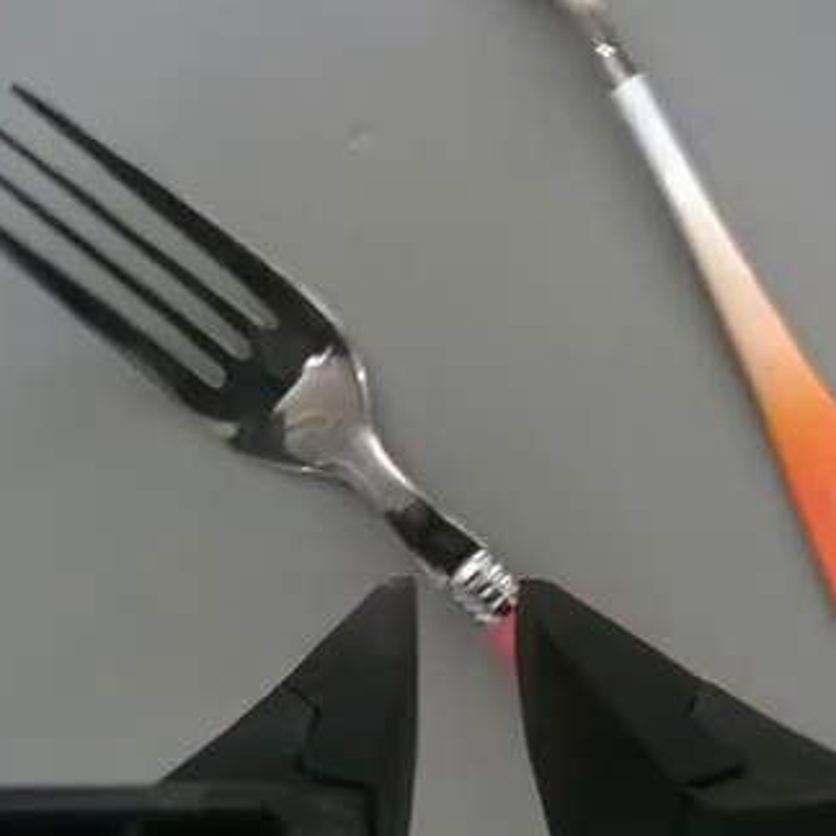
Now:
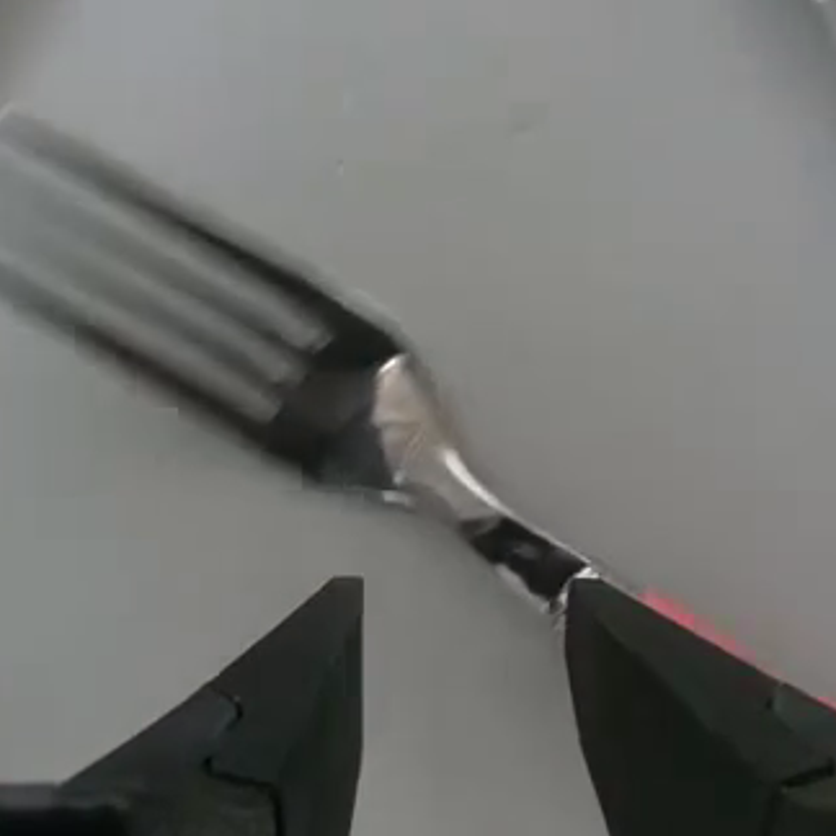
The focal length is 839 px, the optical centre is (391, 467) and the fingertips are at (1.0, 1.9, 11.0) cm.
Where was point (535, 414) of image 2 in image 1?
[432, 402]
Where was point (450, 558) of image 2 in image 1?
[374, 542]
